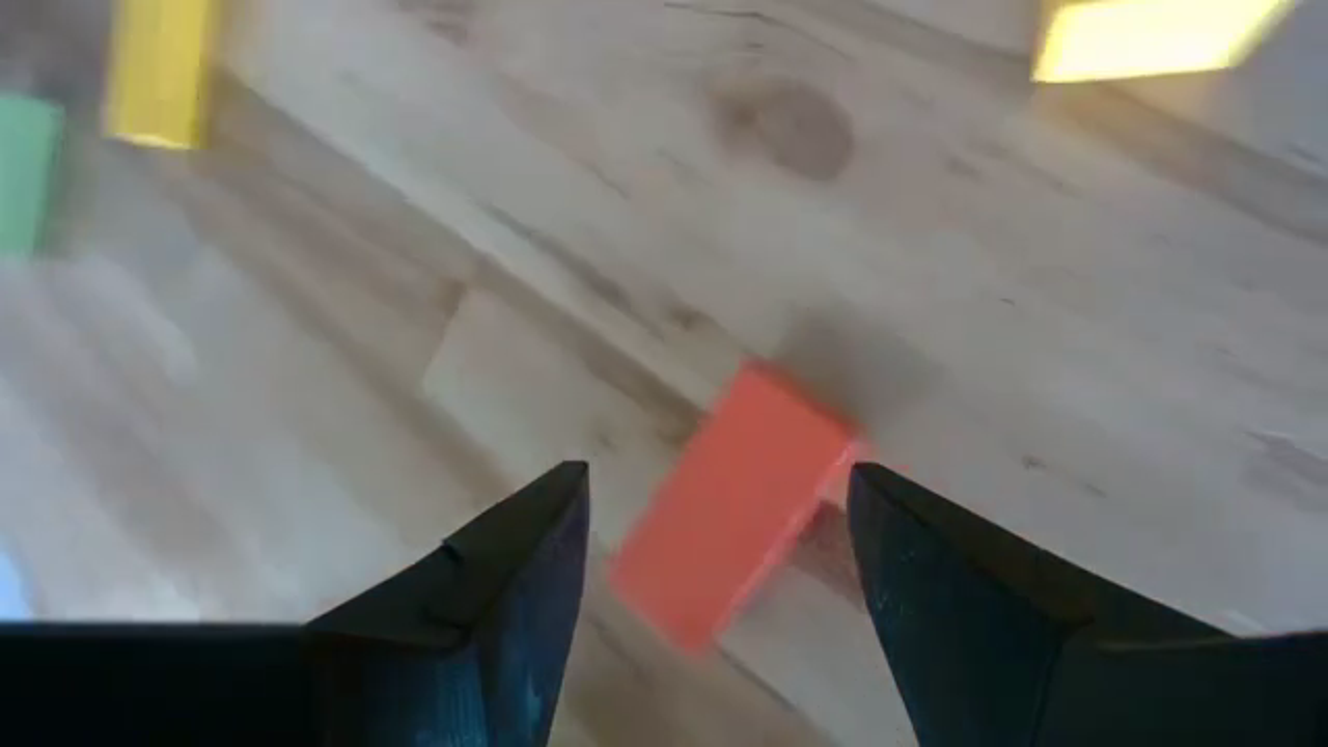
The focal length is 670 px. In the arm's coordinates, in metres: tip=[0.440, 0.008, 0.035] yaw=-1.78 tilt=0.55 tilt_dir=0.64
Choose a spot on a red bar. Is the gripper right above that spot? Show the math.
Red bar: pixel (727, 528)
Spot straight below the gripper: (783, 473)
Error right in the image ≈ -0.012 m
Error up in the image ≈ -0.013 m
Image right, in the arm's axes = (cos(yaw), sin(yaw)) = (cos(-1.78), sin(-1.78)) = (-0.208, -0.978)
Image up, in the arm's axes = (-sin(yaw), cos(yaw)) = (0.978, -0.208)
Move = error right × image right + error up × image up = -0.012 × (-0.208, -0.978) + (-0.013) × (0.978, -0.208) = (-0.010, 0.014) m
New position = tip + move = (0.440, 0.008) + (-0.010, 0.014) = (0.430, 0.022) m
Distance to move = √((-0.010)² + 0.014²) = 0.017 m
Lined up (within 0.02 m)? 0.017 < 0.02, so yes
